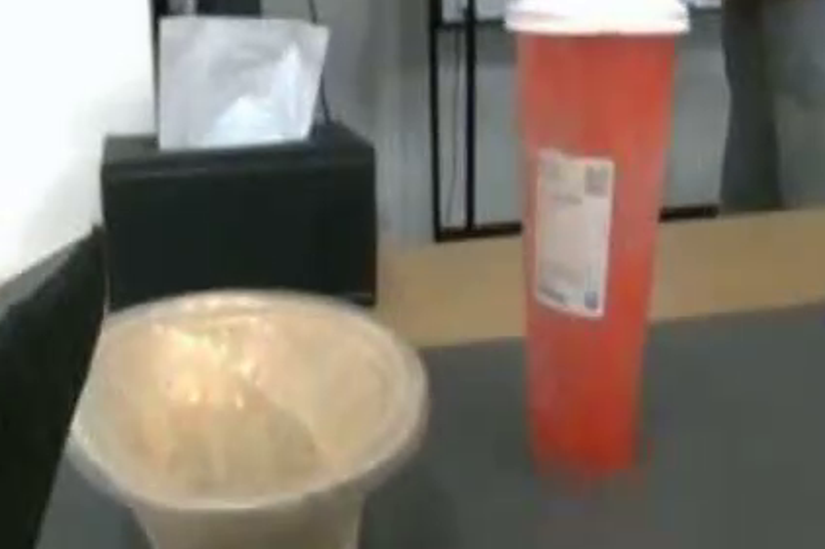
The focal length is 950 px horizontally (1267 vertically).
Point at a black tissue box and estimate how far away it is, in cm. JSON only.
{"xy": [231, 217], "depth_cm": 68.4}
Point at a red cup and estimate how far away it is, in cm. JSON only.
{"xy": [595, 18], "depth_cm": 42.2}
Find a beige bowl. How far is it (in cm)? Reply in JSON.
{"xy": [243, 419], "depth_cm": 47.0}
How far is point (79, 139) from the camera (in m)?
0.80
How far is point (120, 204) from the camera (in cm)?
65.9
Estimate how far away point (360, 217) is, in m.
0.71
